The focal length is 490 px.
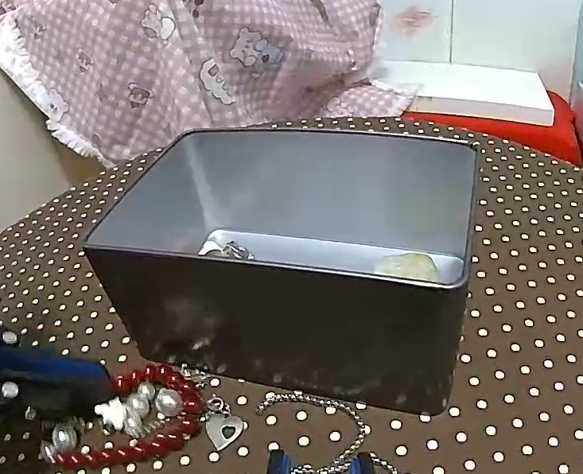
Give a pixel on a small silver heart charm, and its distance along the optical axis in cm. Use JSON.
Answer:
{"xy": [225, 430], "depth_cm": 18.1}

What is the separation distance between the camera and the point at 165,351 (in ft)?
0.676

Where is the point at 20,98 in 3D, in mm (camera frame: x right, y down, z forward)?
(-588, -334, 937)

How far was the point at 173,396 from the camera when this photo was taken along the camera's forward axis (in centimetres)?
19.2

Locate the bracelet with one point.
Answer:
(152, 448)

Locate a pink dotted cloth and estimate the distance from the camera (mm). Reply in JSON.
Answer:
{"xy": [200, 34], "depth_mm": 793}

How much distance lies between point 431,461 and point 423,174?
12.3cm

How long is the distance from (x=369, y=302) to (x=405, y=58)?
1440 mm

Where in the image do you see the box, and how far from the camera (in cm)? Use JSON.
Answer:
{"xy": [285, 320], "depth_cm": 16.5}

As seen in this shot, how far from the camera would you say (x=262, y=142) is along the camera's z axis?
0.764 ft

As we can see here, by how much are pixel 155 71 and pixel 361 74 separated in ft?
1.899

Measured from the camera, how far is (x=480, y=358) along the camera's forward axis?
19.1cm

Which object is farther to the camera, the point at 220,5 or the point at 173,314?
the point at 220,5

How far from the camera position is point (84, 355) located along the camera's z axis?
226mm

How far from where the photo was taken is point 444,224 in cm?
22.7

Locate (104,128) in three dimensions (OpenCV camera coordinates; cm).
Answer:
(-36.8, -22.9, 91.7)

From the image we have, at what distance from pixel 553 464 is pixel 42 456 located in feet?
0.699

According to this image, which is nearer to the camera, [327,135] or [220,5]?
[327,135]

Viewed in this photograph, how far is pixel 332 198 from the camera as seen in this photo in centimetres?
24.2

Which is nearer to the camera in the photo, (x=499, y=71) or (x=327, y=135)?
(x=327, y=135)

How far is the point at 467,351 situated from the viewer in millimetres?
194
